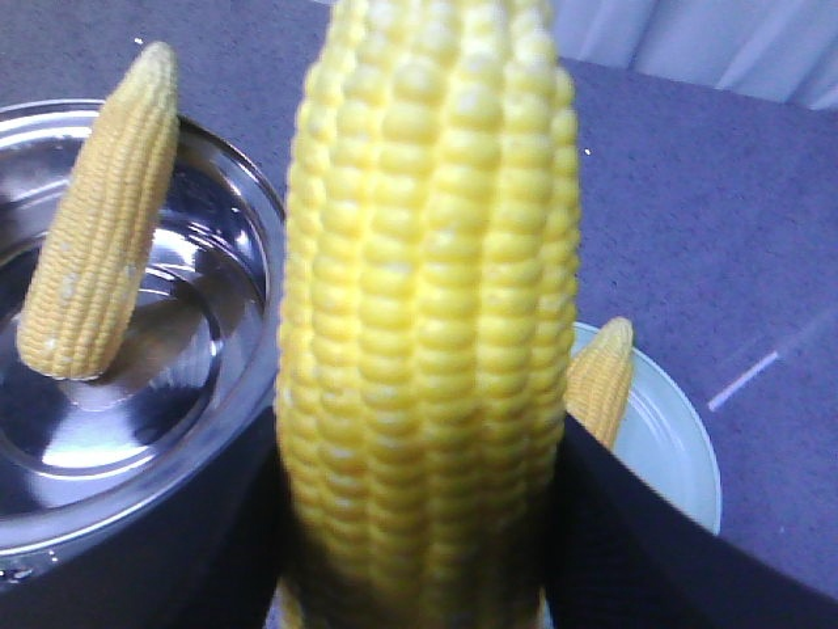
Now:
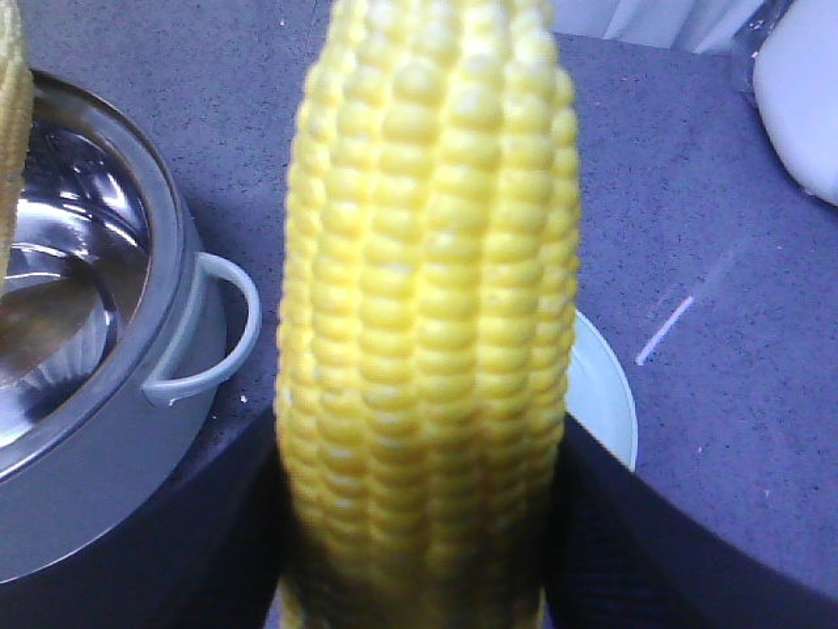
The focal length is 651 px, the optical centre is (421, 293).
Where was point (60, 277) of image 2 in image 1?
[168, 296]
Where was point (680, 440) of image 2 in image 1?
[764, 523]
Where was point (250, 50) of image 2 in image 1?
hidden
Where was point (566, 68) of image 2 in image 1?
[672, 117]
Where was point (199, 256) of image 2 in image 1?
hidden
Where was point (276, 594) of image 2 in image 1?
on the gripper
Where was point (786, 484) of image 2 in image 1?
out of view
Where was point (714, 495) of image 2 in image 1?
hidden
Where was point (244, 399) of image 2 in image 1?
hidden
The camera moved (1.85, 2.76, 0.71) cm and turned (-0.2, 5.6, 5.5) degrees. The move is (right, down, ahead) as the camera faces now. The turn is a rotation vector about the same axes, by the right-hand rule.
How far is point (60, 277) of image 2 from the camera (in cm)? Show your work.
Match in image 1: (168, 296)
Lens distortion: small
With the camera's turn undone = (168, 296) rotated by (0.2, -5.6, -5.5) degrees = (93, 322)
Parallax in y = 322 - 277 = 45 px
Pixels from centre = 322 - 293 = 29 px
Depth = (focal length · move down - pixels from centre · move ahead) / parallax = (651 · 2.76 - 29 · 0.71) / 45 = (1796.76 - 20.59) / 45 = 1776.17 / 45 = 39.5 cm
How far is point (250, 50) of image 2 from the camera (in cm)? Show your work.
Match in image 1: hidden, so can't triangulate
Estimated depth ≈ 56.7 cm
